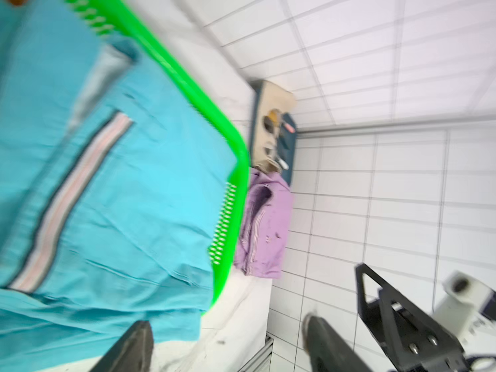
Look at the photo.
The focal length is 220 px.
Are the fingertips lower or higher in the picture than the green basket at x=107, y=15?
In the picture, the fingertips appear lower than the green basket at x=107, y=15.
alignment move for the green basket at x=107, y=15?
103 mm left and 137 mm up.
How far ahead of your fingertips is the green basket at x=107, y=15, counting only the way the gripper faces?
199 mm ahead.
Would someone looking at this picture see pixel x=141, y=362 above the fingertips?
No.
